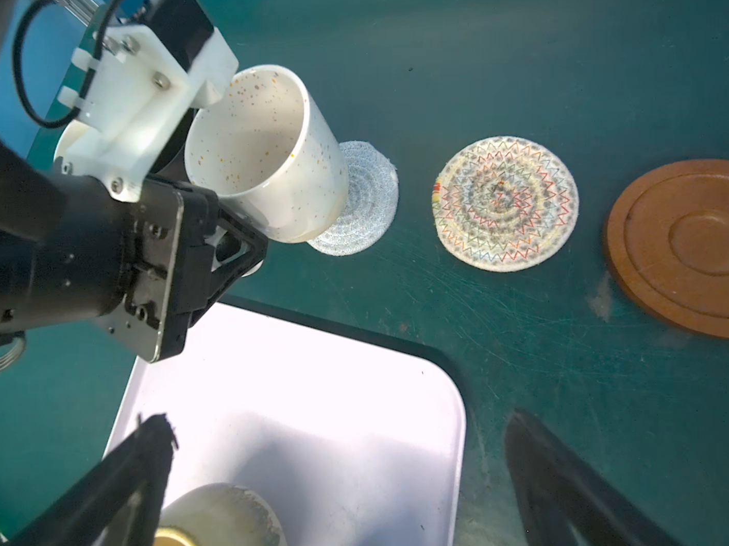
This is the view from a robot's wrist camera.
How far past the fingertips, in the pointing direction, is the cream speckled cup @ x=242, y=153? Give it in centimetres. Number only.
18.7

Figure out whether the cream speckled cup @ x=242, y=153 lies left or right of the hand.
left

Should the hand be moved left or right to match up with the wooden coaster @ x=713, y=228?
right

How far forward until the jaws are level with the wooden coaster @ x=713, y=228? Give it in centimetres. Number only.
13.6

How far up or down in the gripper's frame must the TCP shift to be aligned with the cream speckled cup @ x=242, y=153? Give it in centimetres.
up by 2.4

